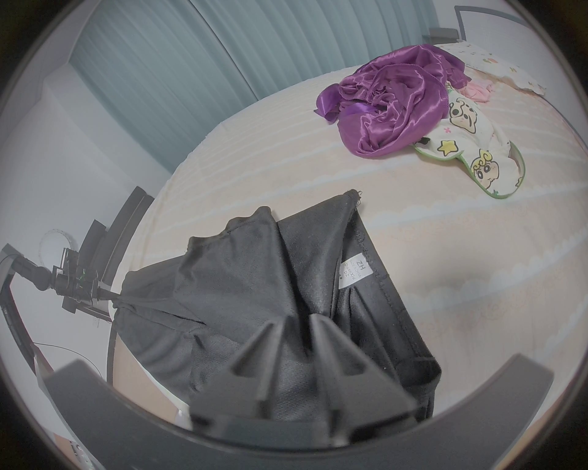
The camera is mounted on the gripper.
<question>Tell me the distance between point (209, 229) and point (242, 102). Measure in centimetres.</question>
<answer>153.2 centimetres</answer>
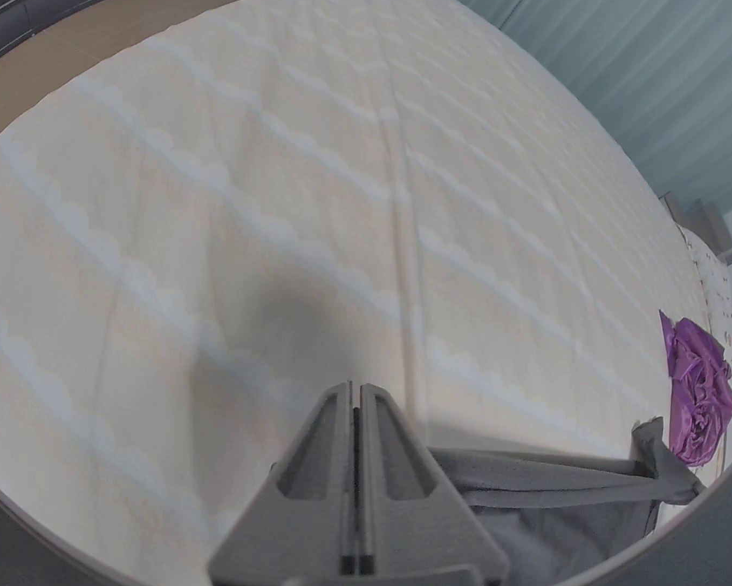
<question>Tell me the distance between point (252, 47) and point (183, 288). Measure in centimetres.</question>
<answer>24.2 centimetres</answer>
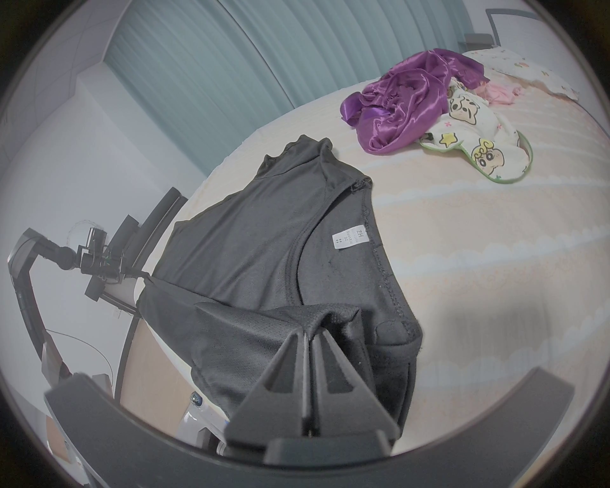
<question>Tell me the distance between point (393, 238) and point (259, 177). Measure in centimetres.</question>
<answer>30.2 centimetres</answer>
